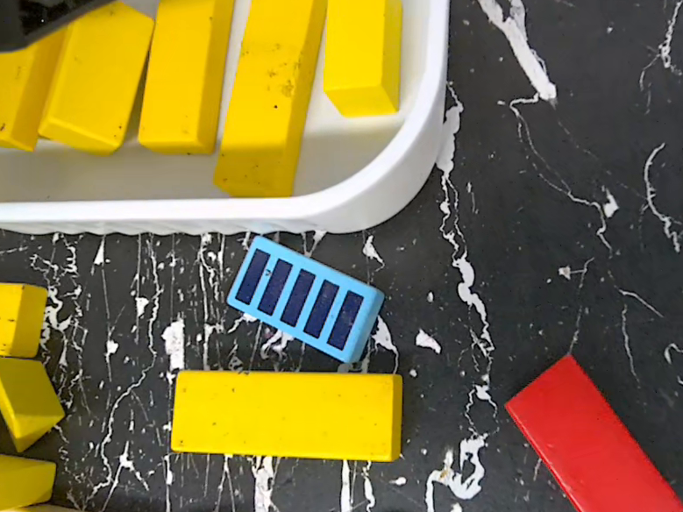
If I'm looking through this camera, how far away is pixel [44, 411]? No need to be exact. Somewhere near 27 centimetres.
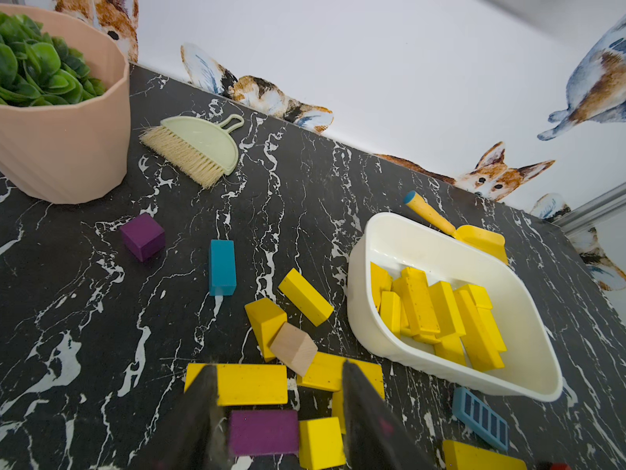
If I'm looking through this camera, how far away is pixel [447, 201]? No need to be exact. Somewhere near 55 centimetres.
